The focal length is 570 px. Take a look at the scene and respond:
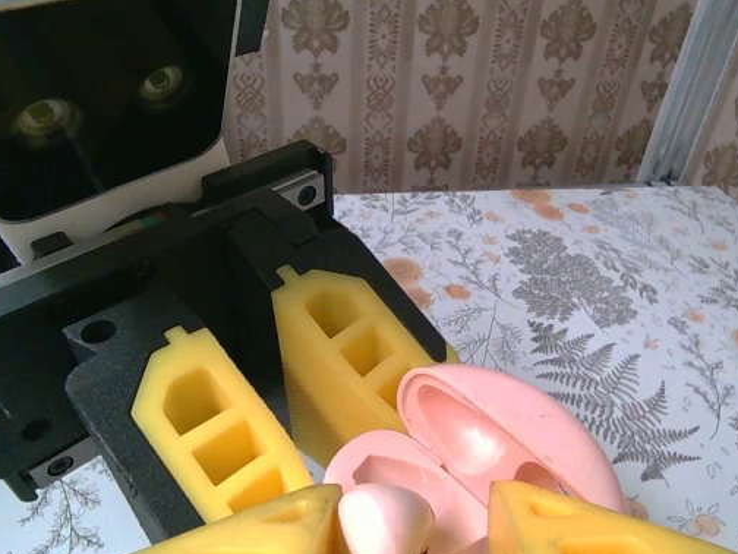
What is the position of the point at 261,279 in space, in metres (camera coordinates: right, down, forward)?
(-0.022, 0.001, 0.122)

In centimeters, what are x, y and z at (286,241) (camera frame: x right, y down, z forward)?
(-1.8, -0.8, 12.9)

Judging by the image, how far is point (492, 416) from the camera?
9.1cm

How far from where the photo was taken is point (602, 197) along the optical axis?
0.65m

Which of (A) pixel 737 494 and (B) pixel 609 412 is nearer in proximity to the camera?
(A) pixel 737 494

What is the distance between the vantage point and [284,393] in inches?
5.44

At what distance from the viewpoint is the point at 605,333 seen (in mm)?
450

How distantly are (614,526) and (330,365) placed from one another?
0.06 meters

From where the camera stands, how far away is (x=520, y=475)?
0.305 ft

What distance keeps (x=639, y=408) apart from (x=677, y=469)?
0.169 ft

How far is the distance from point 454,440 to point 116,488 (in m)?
0.29

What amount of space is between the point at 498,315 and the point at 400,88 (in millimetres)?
313

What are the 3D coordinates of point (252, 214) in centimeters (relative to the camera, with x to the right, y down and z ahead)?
(-2.6, -1.4, 13.3)

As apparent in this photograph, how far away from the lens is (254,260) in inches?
4.89

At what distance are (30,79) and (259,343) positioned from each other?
76 millimetres

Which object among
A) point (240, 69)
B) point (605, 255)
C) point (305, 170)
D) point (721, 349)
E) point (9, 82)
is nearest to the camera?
point (9, 82)

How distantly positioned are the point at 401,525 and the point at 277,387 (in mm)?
70

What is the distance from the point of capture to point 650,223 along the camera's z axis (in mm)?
600

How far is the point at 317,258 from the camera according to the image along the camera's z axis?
0.13 metres

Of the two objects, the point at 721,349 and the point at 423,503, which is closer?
the point at 423,503

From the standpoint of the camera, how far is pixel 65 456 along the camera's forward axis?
0.465ft

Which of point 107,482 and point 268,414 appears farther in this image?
point 107,482

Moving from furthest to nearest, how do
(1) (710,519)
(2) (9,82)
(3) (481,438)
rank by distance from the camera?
(1) (710,519) → (3) (481,438) → (2) (9,82)
